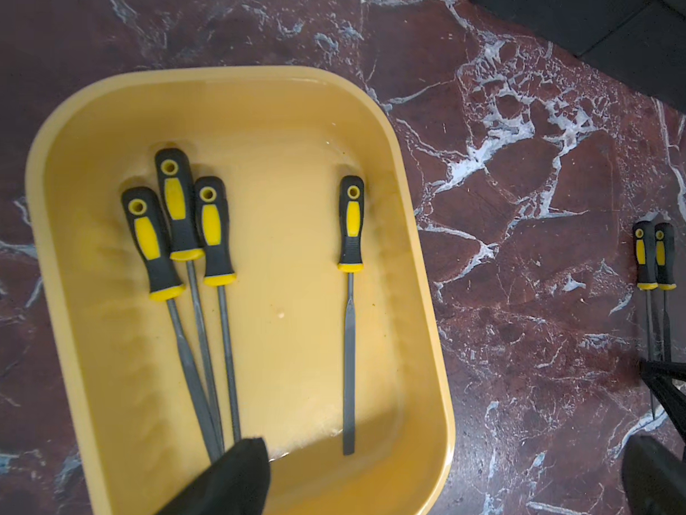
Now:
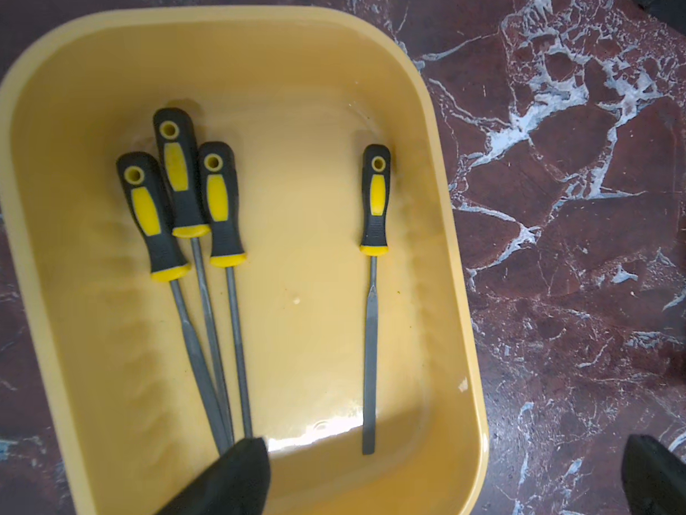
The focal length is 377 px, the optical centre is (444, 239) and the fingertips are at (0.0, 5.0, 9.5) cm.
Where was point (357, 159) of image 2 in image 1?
[334, 188]
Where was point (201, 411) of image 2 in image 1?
[193, 419]
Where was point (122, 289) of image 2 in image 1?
[124, 307]
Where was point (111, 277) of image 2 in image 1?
[114, 298]
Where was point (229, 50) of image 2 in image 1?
[224, 100]
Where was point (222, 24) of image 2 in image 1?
[222, 81]
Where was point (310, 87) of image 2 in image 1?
[292, 128]
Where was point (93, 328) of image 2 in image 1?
[100, 344]
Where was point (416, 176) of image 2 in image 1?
[386, 202]
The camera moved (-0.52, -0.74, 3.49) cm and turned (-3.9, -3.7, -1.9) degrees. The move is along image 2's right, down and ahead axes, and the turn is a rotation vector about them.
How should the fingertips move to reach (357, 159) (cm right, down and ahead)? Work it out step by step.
In image 1: (334, 188)
Lens distortion: small
With the camera's turn undone = (334, 188) rotated by (3.9, 3.7, 1.9) degrees = (361, 159)
Parallax in x = 361 - 357 = 4 px, too small to triangulate
Depth by eye ≈ 23.0 cm
Right of the camera ≈ -5.3 cm
Down from the camera ≈ -4.6 cm
From the fingertips = (right, down, depth) - fingertips = (-5.3, -4.6, 23.0) - (0.0, 5.0, 9.5) = (-5.3, -9.6, 13.5) cm
Would the fingertips close on that exact spot? no
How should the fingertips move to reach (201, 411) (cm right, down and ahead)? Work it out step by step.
In image 1: (193, 419)
Lens distortion: small
With the camera's turn undone = (193, 419) rotated by (3.9, 3.7, 1.9) degrees = (228, 375)
Parallax in y = 375 - 411 = -36 px
Pixels from centre = 375 - 239 = 136 px
Depth = (focal length * move down - pixels from centre * move ahead) / parallax = (377 * (-0.74) - 136 * 3.49) / (-36) = (-278.98 - 474.64) / (-36) = -753.62 / (-36) = 20.9 cm
Right of the camera ≈ -13.5 cm
Down from the camera ≈ 8.9 cm
From the fingertips = (right, down, depth) - fingertips = (-13.5, 8.9, 20.9) - (0.0, 5.0, 9.5) = (-13.5, 3.9, 11.4) cm
Would the fingertips close on that exact spot? no
